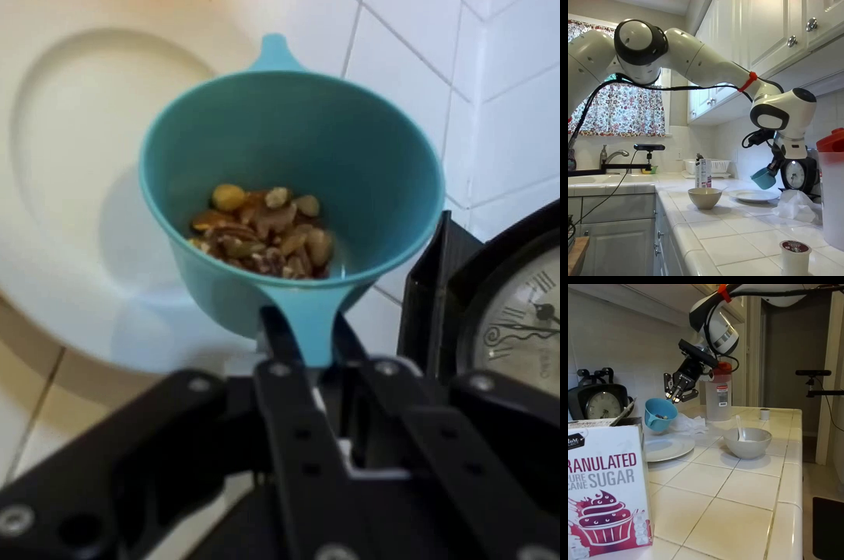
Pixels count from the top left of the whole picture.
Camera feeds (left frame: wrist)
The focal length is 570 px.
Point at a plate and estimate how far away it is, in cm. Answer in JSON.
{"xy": [75, 117], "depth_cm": 28.1}
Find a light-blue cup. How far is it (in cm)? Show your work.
Position in the image: (316, 132)
Edge pixels: (194, 299), (367, 89)
Size in the image = √((367 − 194)² + (299 − 89)²) = 272 px
Actual size ≈ 9.4 cm
Distance from the camera = focal length × actual size / size in the image = 570 × 9.4 / 272 = 19.7 cm
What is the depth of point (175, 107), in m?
0.19
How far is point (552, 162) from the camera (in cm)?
40.8
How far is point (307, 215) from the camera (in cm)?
23.1
